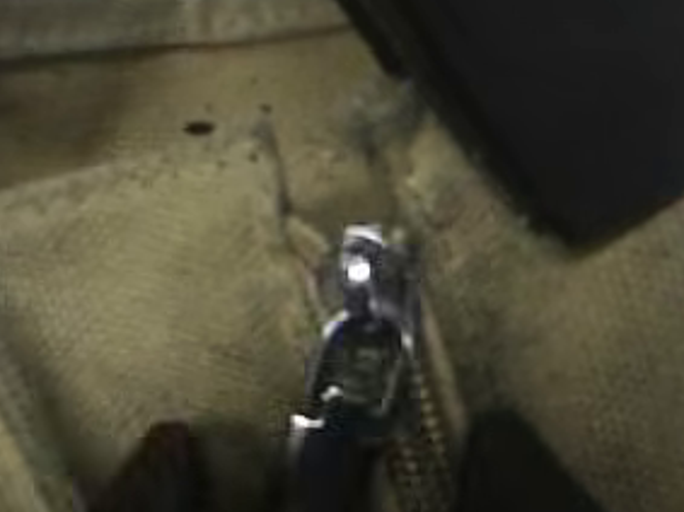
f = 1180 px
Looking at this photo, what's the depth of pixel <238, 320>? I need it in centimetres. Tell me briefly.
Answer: Depth: 12.5 cm.
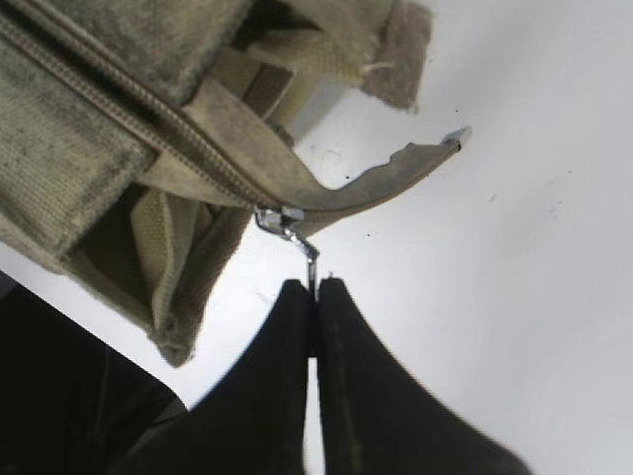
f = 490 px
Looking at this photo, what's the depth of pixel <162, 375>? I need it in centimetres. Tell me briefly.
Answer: Depth: 34.0 cm.
